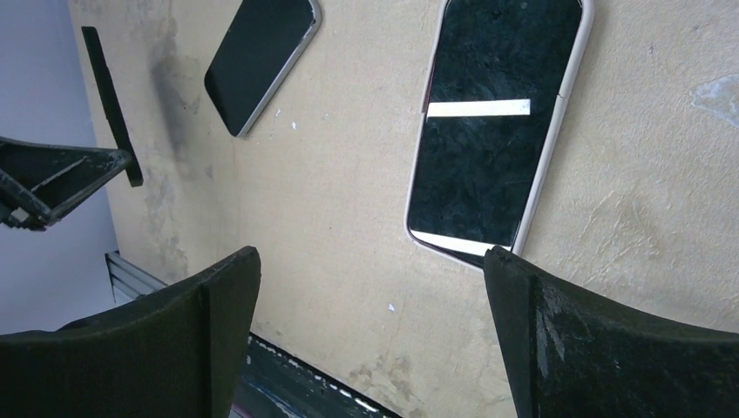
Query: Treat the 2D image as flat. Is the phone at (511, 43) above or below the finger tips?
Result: Above.
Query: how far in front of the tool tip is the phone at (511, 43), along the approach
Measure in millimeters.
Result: 99 millimeters.
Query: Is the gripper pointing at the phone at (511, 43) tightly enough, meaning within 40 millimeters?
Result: No.
